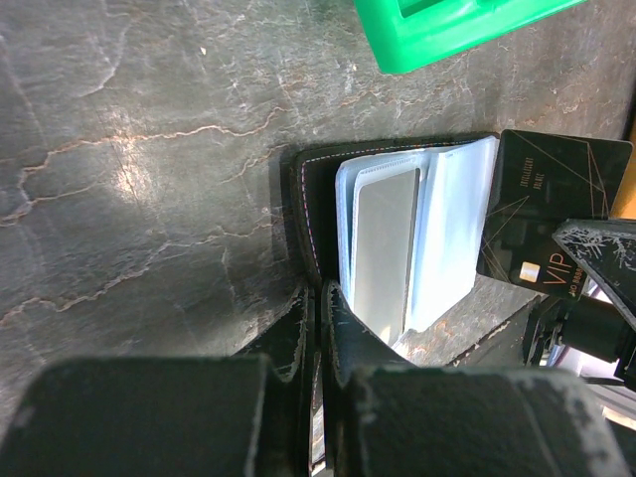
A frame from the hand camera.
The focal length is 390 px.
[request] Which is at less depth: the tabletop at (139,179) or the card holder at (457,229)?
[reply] Looks like the tabletop.
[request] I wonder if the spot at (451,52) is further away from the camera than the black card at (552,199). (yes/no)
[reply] no
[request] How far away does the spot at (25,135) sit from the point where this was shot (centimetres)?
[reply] The depth is 8.1 cm.
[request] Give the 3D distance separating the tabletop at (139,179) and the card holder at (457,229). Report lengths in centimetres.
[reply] 15.8 cm or so.
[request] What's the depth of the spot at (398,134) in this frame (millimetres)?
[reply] It's about 168 mm away.
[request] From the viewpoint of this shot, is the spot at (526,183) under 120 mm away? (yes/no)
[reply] no
